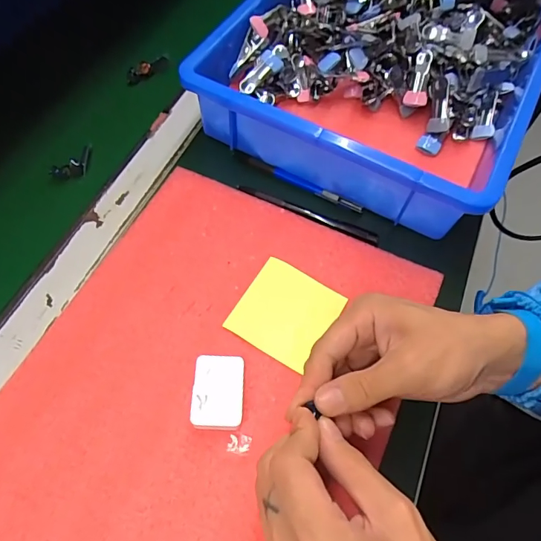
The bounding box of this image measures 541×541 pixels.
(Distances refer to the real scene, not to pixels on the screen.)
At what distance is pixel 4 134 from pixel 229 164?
1.527 ft

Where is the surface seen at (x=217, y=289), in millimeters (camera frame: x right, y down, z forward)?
(-45, 16, 358)

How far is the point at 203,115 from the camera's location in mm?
433

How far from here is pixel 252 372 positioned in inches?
12.89

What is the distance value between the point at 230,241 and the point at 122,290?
10.2 centimetres

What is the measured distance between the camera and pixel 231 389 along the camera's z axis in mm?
305

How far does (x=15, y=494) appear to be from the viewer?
27.9 centimetres

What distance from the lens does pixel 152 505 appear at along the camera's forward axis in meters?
0.283

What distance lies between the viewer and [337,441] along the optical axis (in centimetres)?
24.5

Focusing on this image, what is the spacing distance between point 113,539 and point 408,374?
0.212 m

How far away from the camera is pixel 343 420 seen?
0.262m

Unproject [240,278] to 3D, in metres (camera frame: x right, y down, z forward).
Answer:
(-0.026, 0.007, 0.363)

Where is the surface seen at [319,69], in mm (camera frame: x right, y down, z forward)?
(53, -217, 464)

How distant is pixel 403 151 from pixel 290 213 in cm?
14.4

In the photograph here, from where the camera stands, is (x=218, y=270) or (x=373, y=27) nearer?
(x=218, y=270)

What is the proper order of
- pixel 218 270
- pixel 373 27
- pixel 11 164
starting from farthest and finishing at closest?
pixel 11 164
pixel 373 27
pixel 218 270

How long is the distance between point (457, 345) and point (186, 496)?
199 mm

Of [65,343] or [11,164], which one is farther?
[11,164]

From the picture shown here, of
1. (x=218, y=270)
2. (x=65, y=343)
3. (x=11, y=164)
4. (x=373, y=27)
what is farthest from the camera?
(x=11, y=164)

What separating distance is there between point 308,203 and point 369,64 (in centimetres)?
17.5

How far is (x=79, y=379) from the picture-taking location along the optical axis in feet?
1.038

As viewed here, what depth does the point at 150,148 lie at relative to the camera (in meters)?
0.435

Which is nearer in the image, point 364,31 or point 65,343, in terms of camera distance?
point 65,343
